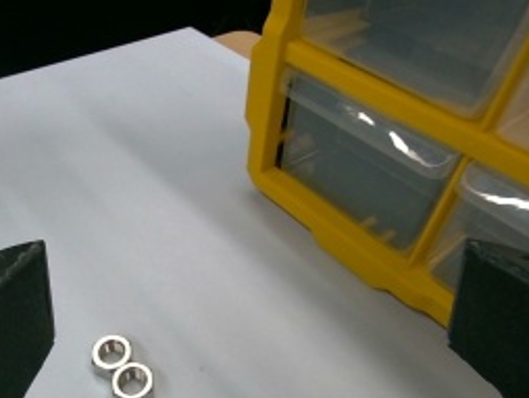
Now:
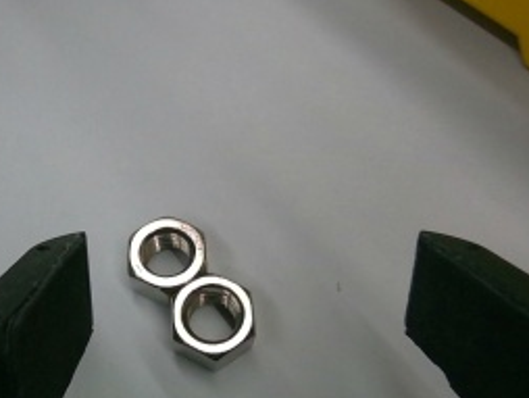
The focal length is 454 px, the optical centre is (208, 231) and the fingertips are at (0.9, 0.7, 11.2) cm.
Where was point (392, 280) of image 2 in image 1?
[229, 365]
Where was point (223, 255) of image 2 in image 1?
[142, 352]
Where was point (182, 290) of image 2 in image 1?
[118, 370]
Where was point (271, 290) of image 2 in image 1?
[166, 370]
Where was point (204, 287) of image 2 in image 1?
[129, 368]
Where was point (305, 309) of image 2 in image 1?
[182, 380]
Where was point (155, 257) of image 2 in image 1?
[106, 355]
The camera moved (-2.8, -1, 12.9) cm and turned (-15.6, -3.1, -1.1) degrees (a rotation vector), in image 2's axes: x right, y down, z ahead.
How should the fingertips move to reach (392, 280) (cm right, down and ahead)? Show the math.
Same point in image 1: (229, 365)
Lens distortion: small
With the camera's turn undone = (229, 365) rotated by (15.6, 3.1, 1.1) degrees = (251, 239)
Parallax in x = 251 - 392 = -141 px
Pixels from centre = 251 - 208 = 43 px
Depth = (focal length * move right - pixels from centre * move ahead) / parallax = (454 * (-2.8) - 43 * 12.9) / (-141) = (-1271.2 - 554.7) / (-141) = -1825.9 / (-141) = 12.9 cm
Right of the camera = (x - centre x) * depth / focal length = (392 - 208) * 12.9 / 454 = 5.2 cm
Down from the camera = (y - centre y) * depth / focal length = (280 - 231) * 12.9 / 454 = 1.4 cm
Offset = (right, down, depth) - fingertips = (5.2, 1.4, 12.9) - (0.9, 0.7, 11.2) = (4.3, 0.7, 1.7) cm
Would the fingertips close on that exact spot? maybe
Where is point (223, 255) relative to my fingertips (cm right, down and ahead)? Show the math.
Same point in image 1: (142, 352)
Lens distortion: small
With the camera's turn undone = (142, 352) rotated by (15.6, 3.1, 1.1) degrees = (168, 224)
Parallax in x = 168 - 223 = -55 px
Pixels from centre = 168 - 208 = -40 px
Depth = (focal length * move right - pixels from centre * move ahead) / parallax = (454 * (-2.8) - (-40) * 12.9) / (-55) = (-1271.2 - (-516)) / (-55) = -755.2 / (-55) = 13.7 cm
Right of the camera = (x - centre x) * depth / focal length = (223 - 208) * 13.7 / 454 = 0.5 cm
Down from the camera = (y - centre y) * depth / focal length = (255 - 231) * 13.7 / 454 = 0.7 cm
Offset = (right, down, depth) - fingertips = (0.5, 0.7, 13.7) - (0.9, 0.7, 11.2) = (-0.4, 0.0, 2.5) cm
Would the fingertips close on that exact spot? no
